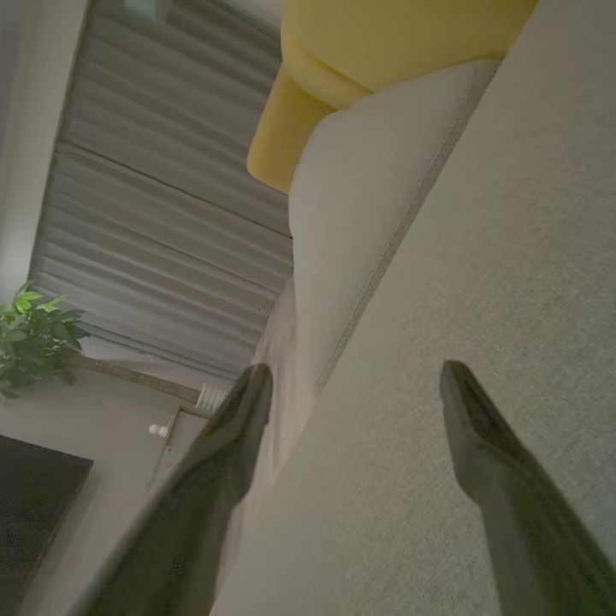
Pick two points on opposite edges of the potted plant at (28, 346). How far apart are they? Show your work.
Real size ≈ 77.8 cm
Endpoints: (12, 398), (45, 298)
Size in the image = √((45 − 12)² + (398 − 298)²) = 105 px
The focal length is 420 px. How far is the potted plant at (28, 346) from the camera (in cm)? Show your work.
Depth = focal length × real size ÷ size in the image = 420 × 77.8 ÷ 105 = 311.2 cm
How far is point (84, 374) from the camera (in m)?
3.405
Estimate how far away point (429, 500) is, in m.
0.216
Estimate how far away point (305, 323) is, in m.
0.773
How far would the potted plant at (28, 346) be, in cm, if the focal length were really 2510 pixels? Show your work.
Depth = focal length × real size ÷ size in the image = 2510 × 77.8 ÷ 105 = 1859.8 cm
